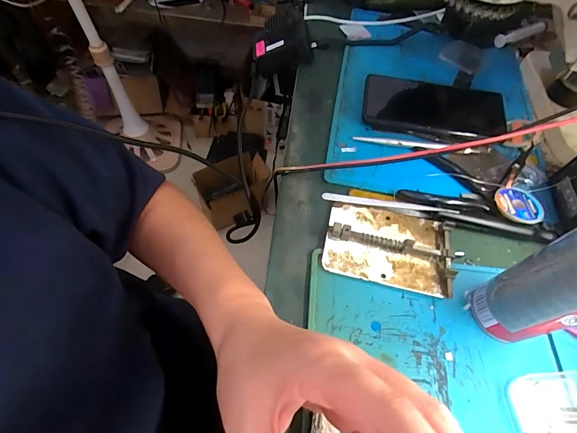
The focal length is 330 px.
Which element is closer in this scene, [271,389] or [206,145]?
[271,389]

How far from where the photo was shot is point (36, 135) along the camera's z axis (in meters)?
0.194

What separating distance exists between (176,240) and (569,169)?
382 mm

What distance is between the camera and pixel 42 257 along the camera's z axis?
0.189 metres

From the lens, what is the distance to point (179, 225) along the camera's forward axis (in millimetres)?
299

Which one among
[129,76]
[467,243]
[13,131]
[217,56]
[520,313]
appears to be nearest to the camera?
[13,131]

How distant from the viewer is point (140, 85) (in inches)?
51.36

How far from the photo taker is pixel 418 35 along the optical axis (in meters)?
0.479

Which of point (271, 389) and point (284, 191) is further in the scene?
point (284, 191)

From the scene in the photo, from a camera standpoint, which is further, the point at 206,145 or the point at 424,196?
the point at 206,145

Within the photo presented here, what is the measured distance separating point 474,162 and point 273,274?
0.268 meters

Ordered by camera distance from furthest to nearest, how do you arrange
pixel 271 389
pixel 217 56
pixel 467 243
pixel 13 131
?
pixel 217 56, pixel 467 243, pixel 13 131, pixel 271 389

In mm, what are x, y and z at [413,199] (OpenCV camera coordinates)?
(127, -18, 341)

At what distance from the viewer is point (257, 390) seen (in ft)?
0.543

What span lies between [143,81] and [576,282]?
1450mm

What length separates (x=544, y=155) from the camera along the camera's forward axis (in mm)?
402

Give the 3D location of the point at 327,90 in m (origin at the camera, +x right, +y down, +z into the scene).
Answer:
(0.051, -0.163, 0.434)

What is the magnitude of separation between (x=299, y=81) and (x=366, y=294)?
29.7 centimetres

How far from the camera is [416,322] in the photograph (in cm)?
28.8

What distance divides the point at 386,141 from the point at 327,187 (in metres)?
0.094

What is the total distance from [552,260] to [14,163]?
33.1 cm

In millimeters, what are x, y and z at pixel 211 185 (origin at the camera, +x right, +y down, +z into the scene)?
(-251, -102, 1096)

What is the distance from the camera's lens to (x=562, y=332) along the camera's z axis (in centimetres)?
28.8
